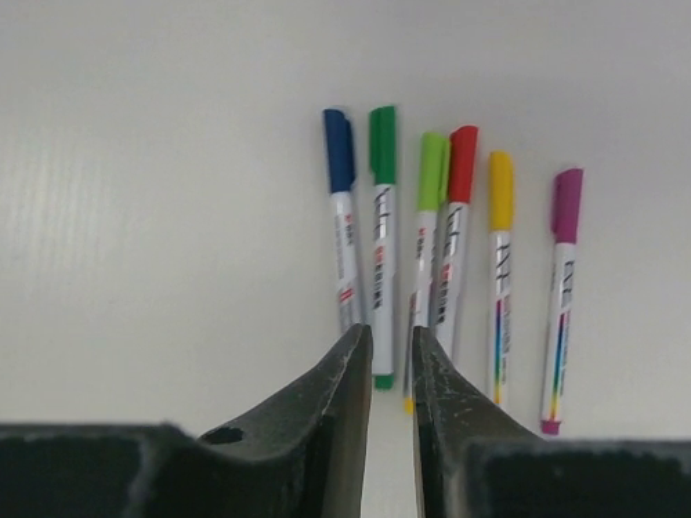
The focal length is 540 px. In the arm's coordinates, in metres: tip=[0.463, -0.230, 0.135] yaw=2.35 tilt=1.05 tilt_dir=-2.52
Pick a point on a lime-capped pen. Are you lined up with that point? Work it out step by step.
Lime-capped pen: at (436, 145)
Where the gripper would land, going straight down: (359, 350)
Gap right in the picture ≈ 0.035 m
Gap up in the picture ≈ 0.103 m
Picture right, in the arm's axes = (cos(yaw), sin(yaw)) = (cos(2.35), sin(2.35)) = (-0.703, 0.711)
Picture up, in the arm's axes = (-sin(yaw), cos(yaw)) = (-0.711, -0.703)
Move = gap right × picture right + gap up × picture up = 0.035 × (-0.703, 0.711) + 0.103 × (-0.711, -0.703) = (-0.098, -0.048) m
New position = tip + move = (0.463, -0.230) + (-0.098, -0.048) = (0.365, -0.278) m
Length of the move = √((-0.098)² + (-0.048)²) = 0.109 m
Lined up (within 0.02 m)? 0.109 ≥ 0.02, so no
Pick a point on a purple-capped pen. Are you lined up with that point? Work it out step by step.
Purple-capped pen: at (568, 181)
Where the gripper would land, going straight down: (359, 350)
Gap right in the picture ≈ 0.108 m
Gap up in the picture ≈ 0.090 m
Picture right, in the arm's axes = (cos(yaw), sin(yaw)) = (cos(2.35), sin(2.35)) = (-0.703, 0.711)
Picture up, in the arm's axes = (-sin(yaw), cos(yaw)) = (-0.711, -0.703)
Move = gap right × picture right + gap up × picture up = 0.108 × (-0.703, 0.711) + 0.090 × (-0.711, -0.703) = (-0.140, 0.014) m
New position = tip + move = (0.463, -0.230) + (-0.140, 0.014) = (0.323, -0.216) m
Length of the move = √((-0.140)² + 0.014²) = 0.141 m
Lined up (within 0.02 m)? 0.141 ≥ 0.02, so no
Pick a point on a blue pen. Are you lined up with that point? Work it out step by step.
Blue pen: at (337, 129)
Where the gripper would land, going straight down: (359, 350)
Gap right in the picture ≈ -0.014 m
Gap up in the picture ≈ 0.107 m
Picture right, in the arm's axes = (cos(yaw), sin(yaw)) = (cos(2.35), sin(2.35)) = (-0.703, 0.711)
Picture up, in the arm's axes = (-sin(yaw), cos(yaw)) = (-0.711, -0.703)
Move = gap right × picture right + gap up × picture up = -0.014 × (-0.703, 0.711) + 0.107 × (-0.711, -0.703) = (-0.066, -0.085) m
New position = tip + move = (0.463, -0.230) + (-0.066, -0.085) = (0.397, -0.315) m
Length of the move = √((-0.066)² + (-0.085)²) = 0.108 m
Lined up (within 0.02 m)? 0.108 ≥ 0.02, so no
